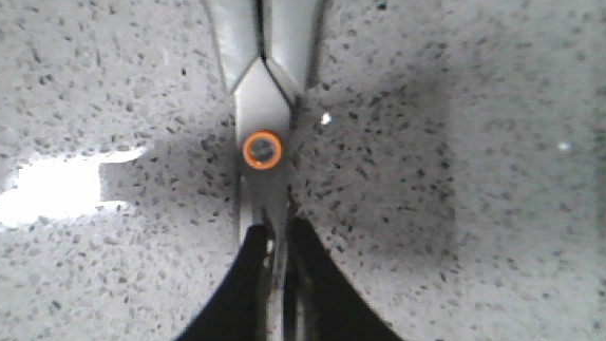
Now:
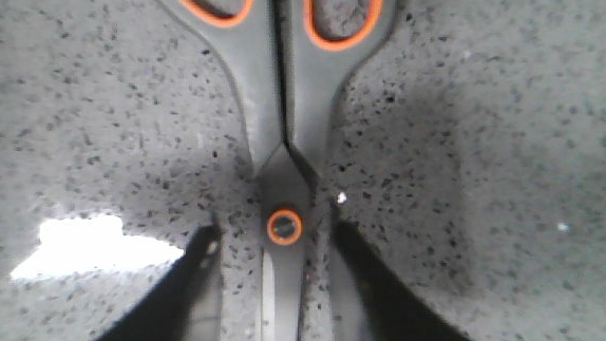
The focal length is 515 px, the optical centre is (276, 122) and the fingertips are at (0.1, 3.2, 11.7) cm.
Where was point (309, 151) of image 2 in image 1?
[289, 66]
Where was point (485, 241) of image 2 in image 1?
[479, 163]
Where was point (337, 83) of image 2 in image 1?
out of view
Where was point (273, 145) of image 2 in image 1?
[249, 58]
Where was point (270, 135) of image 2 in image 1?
[245, 47]
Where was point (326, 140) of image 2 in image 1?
[309, 54]
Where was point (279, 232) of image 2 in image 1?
[256, 156]
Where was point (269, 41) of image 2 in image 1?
out of view
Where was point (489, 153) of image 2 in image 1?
[490, 67]
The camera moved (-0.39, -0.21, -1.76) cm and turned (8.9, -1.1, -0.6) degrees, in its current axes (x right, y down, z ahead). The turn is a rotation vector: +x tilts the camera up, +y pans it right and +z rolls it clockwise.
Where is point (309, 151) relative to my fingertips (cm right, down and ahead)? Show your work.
Match in image 1: (289, 66)
Lens distortion: small
Without the rotation = (289, 66) rotated by (-8.9, 1.1, 0.6) degrees = (299, 146)
Shift in x = 299 - 309 = -10 px
Pixels from centre = 299 - 276 = 23 px
Depth = (focal length * move right - pixels from centre * move ahead) / shift = (515 * (-0.39) - 23 * (-1.76)) / (-10) = (-200.85 - (-40.48)) / (-10) = -160.37 / (-10) = 16.0 cm
Right of the camera = (x - centre x) * depth / focal length = (309 - 276) * 16.0 / 515 = 1.0 cm
Down from the camera = (y - centre y) * depth / focal length = (151 - 122) * 16.0 / 515 = 0.9 cm
Offset = (right, down, depth) - fingertips = (1.0, 0.9, 16.0) - (0.1, 3.2, 11.7) = (0.9, -2.3, 4.3) cm
Would closing now pinch that exact spot? no
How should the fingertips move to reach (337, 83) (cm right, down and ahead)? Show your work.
Match in image 1: out of view, so can't triangulate
Depth by eye: about 15.5 cm
Right of the camera = (x - centre x) * depth / focal length = (337 - 276) * 15.5 / 515 = 1.8 cm
Down from the camera = (y - centre y) * depth / focal length = (83 - 122) * 15.5 / 515 = -1.2 cm
Offset = (right, down, depth) - fingertips = (1.8, -1.2, 15.5) - (0.1, 3.2, 11.7) = (1.7, -4.4, 3.8) cm
Would closing now pinch that exact spot? no
